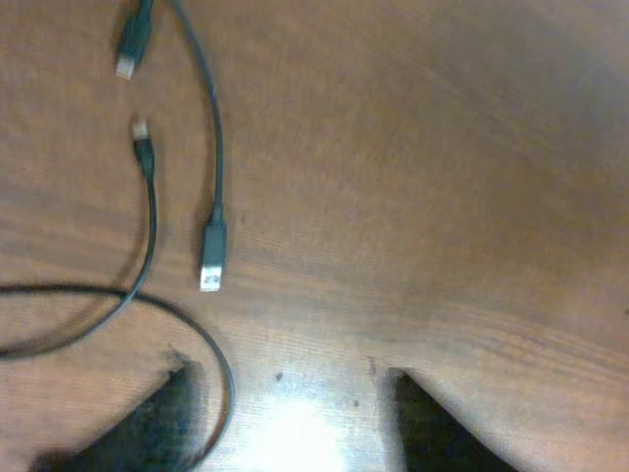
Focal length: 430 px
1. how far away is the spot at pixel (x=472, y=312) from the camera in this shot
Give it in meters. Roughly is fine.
0.35 m
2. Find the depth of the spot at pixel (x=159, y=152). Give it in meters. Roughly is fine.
0.23 m
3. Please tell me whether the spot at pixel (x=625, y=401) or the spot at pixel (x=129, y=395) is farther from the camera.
the spot at pixel (x=625, y=401)
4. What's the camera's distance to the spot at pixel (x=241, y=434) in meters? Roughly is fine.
0.28 m
